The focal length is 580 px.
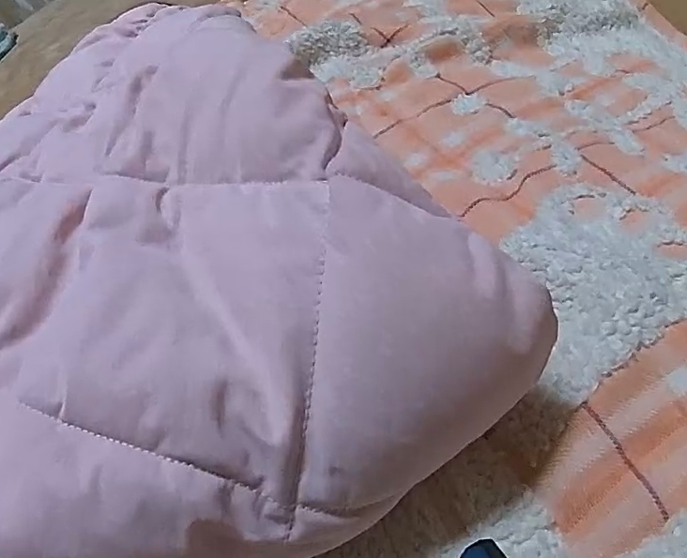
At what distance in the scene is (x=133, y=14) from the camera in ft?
0.921

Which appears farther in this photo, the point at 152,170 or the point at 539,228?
the point at 539,228

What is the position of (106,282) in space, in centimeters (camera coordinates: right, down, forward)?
(-5.5, 0.0, 12.6)

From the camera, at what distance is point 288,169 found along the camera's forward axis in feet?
0.446

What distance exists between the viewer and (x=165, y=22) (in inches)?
9.36

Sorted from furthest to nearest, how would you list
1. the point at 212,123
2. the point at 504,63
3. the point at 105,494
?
the point at 504,63
the point at 212,123
the point at 105,494

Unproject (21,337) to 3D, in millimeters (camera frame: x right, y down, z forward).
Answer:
(-78, 12, 125)

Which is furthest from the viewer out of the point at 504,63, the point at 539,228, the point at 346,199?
the point at 504,63

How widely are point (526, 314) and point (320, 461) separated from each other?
0.053 meters

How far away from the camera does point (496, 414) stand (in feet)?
0.403

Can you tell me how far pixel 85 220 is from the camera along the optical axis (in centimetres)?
14.3

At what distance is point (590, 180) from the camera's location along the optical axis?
203 millimetres

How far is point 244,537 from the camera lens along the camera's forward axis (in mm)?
108

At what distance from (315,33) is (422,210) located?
23.7 centimetres

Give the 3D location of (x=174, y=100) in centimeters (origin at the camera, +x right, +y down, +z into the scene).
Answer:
(-4.8, -5.6, 16.4)

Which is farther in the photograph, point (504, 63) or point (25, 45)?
point (25, 45)

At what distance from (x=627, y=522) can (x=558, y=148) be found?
0.150 metres

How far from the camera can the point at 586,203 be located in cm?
19.4

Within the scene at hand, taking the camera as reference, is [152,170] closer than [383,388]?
No

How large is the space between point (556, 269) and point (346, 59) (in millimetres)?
195

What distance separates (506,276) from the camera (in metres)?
0.120

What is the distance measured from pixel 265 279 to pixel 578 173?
145 millimetres

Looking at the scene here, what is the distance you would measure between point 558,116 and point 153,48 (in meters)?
0.171
